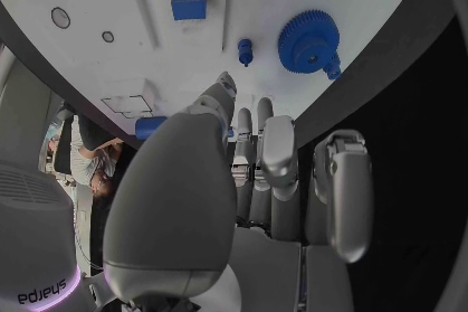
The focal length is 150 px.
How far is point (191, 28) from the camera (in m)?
0.112
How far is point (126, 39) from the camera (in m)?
0.112
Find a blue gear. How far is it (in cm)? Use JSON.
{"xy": [307, 41], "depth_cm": 10.6}
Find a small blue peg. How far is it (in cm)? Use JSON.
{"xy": [245, 49], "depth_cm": 13.0}
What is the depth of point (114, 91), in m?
0.166
